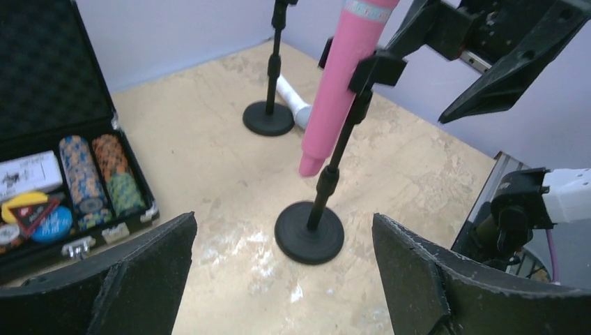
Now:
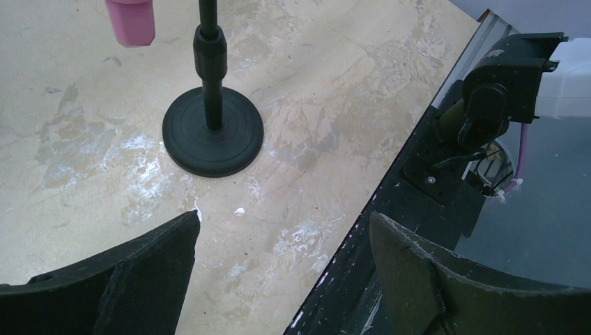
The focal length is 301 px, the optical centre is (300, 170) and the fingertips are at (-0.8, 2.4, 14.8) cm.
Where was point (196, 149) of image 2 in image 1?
[299, 243]
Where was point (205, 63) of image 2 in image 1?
[325, 186]
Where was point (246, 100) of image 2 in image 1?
[331, 211]
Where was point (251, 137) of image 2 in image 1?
[337, 237]
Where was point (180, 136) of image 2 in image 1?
[289, 233]
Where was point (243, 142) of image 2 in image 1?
[331, 241]
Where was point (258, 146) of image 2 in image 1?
[341, 244]
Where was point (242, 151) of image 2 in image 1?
[331, 247]
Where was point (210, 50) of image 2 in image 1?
[332, 179]
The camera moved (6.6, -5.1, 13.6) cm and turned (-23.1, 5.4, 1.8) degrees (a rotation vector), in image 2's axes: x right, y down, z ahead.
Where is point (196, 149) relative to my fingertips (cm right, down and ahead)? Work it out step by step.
Match in image 1: (299, 243)
Lens distortion: small
Corrected for the turn = (299, 243) rotated by (23.1, -5.4, -1.8) degrees = (271, 120)
Shift in x = 271 − 196 = 75 px
Pixels from centre = 271 − 300 = -29 px
Depth = (focal length × move right − pixels from centre × move ahead) / shift = (301 × 6.6 − (-29) × 13.6) / 75 = (1986.6 − (-394.4)) / 75 = 2381 / 75 = 31.7 cm
Right of the camera = (x − centre x) × depth / focal length = (196 − 300) × 31.7 / 301 = -11.0 cm
Down from the camera = (y − centre y) × depth / focal length = (149 − 170) × 31.7 / 301 = -2.2 cm
From the fingertips = (right, down, depth) − fingertips = (-11.0, -2.2, 31.7) − (-0.8, 2.4, 14.8) = (-10.2, -4.6, 16.9) cm
Would the fingertips close on that exact spot? no
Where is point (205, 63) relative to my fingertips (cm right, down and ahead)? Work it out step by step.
Match in image 1: (325, 186)
Lens distortion: small
Corrected for the turn = (325, 186) rotated by (23.1, -5.4, -1.8) degrees = (295, 60)
Shift in x = 295 − 205 = 90 px
Pixels from centre = 295 − 300 = -5 px
Depth = (focal length × move right − pixels from centre × move ahead) / shift = (301 × 6.6 − (-5) × 13.6) / 90 = (1986.6 − (-68)) / 90 = 2054.6 / 90 = 22.8 cm
Right of the camera = (x − centre x) × depth / focal length = (205 − 300) × 22.8 / 301 = -7.2 cm
Down from the camera = (y − centre y) × depth / focal length = (63 − 170) × 22.8 / 301 = -8.1 cm
From the fingertips = (right, down, depth) − fingertips = (-7.2, -8.1, 22.8) − (-0.8, 2.4, 14.8) = (-6.4, -10.5, 8.0) cm
Would the fingertips close on that exact spot? no
